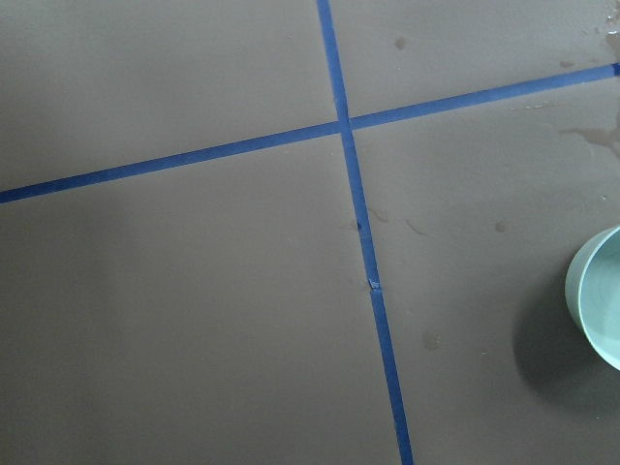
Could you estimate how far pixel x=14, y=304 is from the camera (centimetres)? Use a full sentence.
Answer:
The estimated depth of pixel x=14, y=304 from the camera is 39.0 centimetres.
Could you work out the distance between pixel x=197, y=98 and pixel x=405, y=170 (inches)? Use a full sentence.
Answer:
The distance of pixel x=197, y=98 from pixel x=405, y=170 is about 7.1 inches.
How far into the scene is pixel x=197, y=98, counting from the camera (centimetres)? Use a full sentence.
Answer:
From the lens, pixel x=197, y=98 is about 37.2 centimetres away.
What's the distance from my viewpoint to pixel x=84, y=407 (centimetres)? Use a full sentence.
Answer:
The distance between the lens and pixel x=84, y=407 is 39.0 centimetres.
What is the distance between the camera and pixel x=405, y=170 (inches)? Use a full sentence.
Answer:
The estimated depth of pixel x=405, y=170 from the camera is 14.3 inches.
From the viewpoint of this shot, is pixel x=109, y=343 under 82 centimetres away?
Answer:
yes
